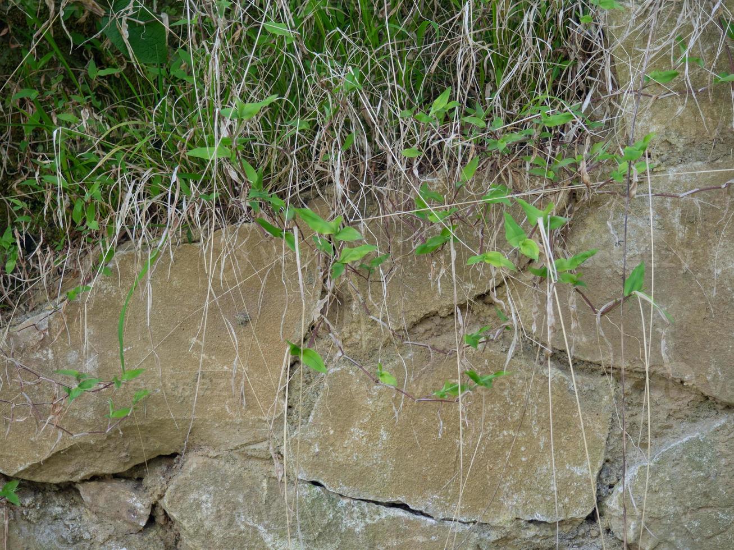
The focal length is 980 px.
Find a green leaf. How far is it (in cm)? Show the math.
Position in the image: (137, 33)
Edges: (105, 15), (167, 57)
Apparent size = √((167 - 105)² + (57 - 15)²) = 75 px
Real size ≈ 10.1 cm
Distance from the camera = focal length · real size / apparent size = 980 · 10.1 / 75 = 132.0 cm
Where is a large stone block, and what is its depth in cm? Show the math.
Position in the image: (452, 454)
Edges: (300, 434), (604, 447)
Apparent size = √((604 - 300)² + (447 - 434)²) = 304 px
Real size ≈ 38.6 cm
Distance from the camera = focal length · real size / apparent size = 980 · 38.6 / 304 = 124.4 cm
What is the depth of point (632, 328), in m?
1.214
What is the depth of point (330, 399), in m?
1.265
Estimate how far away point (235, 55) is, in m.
1.305
